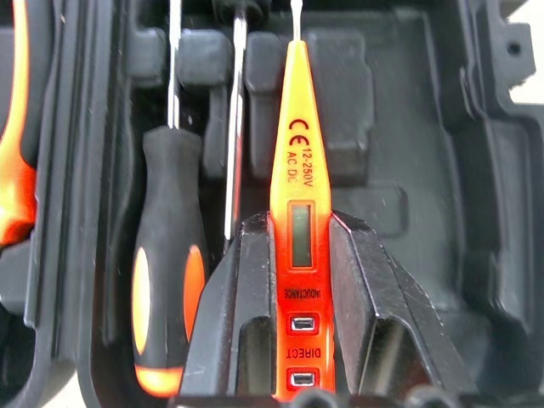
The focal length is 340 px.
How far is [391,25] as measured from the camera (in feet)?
0.427

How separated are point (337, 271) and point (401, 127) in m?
0.072

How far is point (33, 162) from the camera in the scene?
109mm

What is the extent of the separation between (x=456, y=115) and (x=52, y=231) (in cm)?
13.9

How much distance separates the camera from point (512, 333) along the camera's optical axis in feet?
0.340

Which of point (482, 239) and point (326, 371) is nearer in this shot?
point (326, 371)

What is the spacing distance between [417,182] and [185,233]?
85mm

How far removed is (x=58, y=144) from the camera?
0.104 m

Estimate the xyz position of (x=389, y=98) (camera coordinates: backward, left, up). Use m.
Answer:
(-0.128, -0.046, 0.041)

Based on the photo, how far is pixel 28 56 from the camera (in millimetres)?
110

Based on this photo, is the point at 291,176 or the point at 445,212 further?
the point at 445,212

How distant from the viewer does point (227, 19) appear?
0.122 metres

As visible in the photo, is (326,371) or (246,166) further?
(246,166)

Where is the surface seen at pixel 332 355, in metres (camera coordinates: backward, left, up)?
(-0.091, -0.017, -0.041)

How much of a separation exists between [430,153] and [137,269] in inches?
4.36

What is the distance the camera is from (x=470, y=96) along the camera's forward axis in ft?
0.365

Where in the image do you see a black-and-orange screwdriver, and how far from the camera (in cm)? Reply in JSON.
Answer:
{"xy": [166, 280], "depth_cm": 10.0}

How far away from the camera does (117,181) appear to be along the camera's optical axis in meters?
0.108
